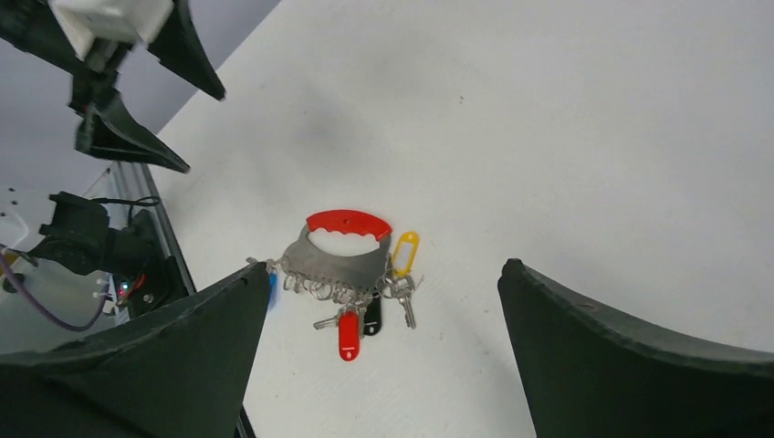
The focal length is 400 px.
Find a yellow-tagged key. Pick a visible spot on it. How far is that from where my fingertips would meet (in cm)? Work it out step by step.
Where the fingertips would meet: pixel (384, 269), depth ≈ 14.9 cm
Yellow-tagged key: pixel (407, 246), depth ≈ 40.7 cm
Ahead = object depth - fingertip depth = 40.7 - 14.9 = 25.8 cm
Right of the fingertips ≈ 2.2 cm
Down from the fingertips ≈ 0.7 cm
Distance = sqrt(ahead^2 + right^2 + down^2) = sqrt(25.8^2 + 2.2^2 + 0.7^2) = 25.9 cm
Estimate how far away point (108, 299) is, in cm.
61.5
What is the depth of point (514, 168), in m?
0.387
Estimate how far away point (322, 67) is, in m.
0.593
